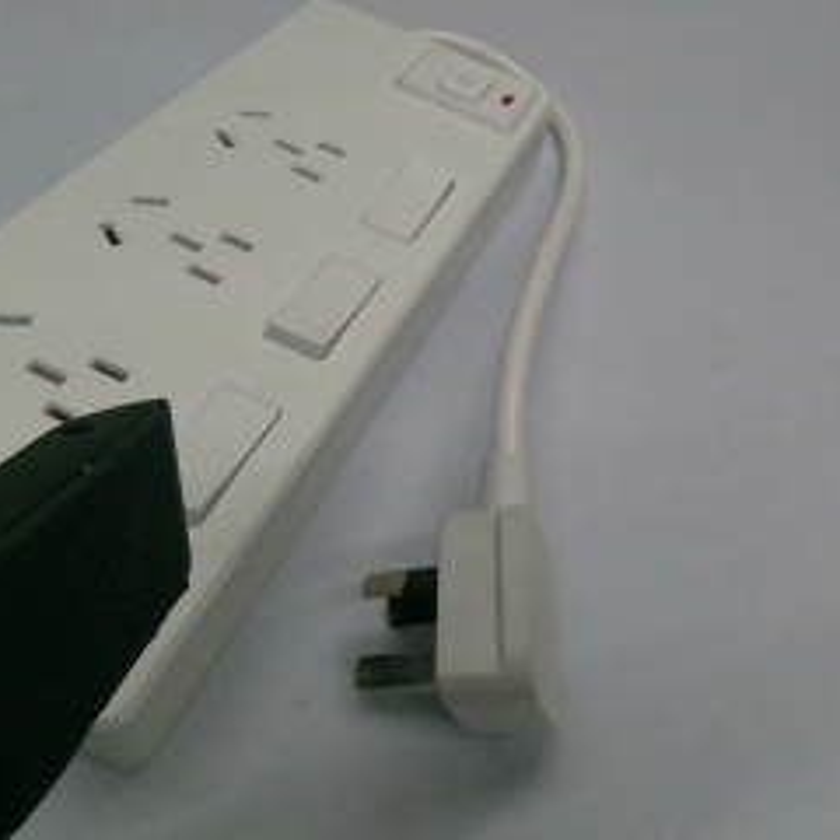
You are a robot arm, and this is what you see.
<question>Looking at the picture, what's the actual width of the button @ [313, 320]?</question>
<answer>Roughly 1.3cm.</answer>
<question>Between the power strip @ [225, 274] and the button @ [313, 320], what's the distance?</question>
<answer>Roughly 2.4cm.</answer>
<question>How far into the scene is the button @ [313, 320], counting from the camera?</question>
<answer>Roughly 16.2cm.</answer>
